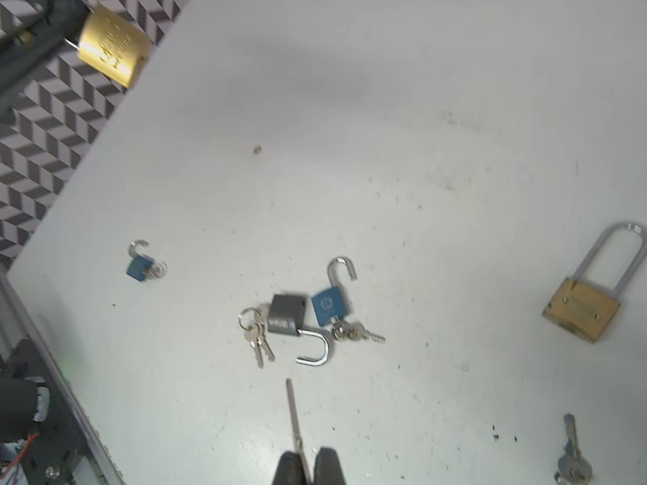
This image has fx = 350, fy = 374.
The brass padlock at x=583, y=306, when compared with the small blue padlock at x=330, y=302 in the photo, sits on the right.
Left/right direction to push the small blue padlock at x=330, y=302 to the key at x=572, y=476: right.
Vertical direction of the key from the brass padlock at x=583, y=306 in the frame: down
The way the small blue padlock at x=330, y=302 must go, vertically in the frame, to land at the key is down.
